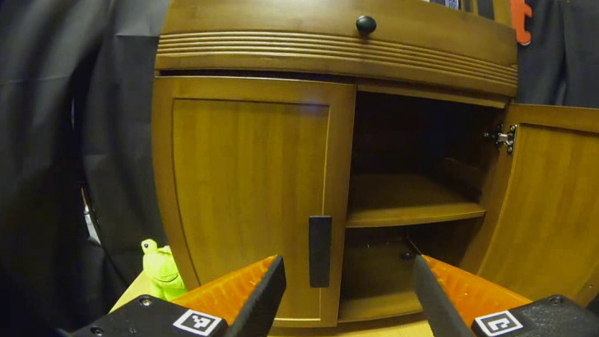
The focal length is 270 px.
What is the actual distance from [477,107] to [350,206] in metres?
0.32

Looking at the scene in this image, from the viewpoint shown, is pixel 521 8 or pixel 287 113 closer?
pixel 287 113

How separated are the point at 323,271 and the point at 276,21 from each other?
41.3cm

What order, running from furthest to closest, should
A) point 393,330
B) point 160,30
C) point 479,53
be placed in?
point 160,30 → point 393,330 → point 479,53

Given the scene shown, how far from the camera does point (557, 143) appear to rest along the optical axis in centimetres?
22.1

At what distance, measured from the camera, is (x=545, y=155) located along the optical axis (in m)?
0.24

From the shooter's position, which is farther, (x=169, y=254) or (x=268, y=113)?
(x=169, y=254)

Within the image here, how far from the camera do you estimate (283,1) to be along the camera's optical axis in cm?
27.7

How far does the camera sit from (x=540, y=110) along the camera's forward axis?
0.801ft

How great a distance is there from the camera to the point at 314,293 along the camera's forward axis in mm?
418

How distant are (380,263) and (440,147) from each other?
1.266 feet

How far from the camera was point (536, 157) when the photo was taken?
263 millimetres

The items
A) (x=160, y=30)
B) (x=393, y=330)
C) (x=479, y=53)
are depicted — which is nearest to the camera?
(x=479, y=53)

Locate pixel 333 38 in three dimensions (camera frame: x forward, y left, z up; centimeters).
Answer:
(29.4, -3.7, 18.7)

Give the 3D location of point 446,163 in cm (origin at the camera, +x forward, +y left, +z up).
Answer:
(53.3, -33.2, 0.5)

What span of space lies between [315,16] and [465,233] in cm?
51.8

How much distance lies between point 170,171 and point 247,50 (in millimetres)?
209

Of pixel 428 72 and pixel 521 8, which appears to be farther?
pixel 521 8

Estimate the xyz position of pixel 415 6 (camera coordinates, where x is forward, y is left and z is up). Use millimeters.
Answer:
(278, -153, 258)

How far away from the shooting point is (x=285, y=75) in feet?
1.05

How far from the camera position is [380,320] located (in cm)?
52.1

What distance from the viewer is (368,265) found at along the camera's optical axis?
65.0 centimetres

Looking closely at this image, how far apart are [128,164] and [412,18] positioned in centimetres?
85.3
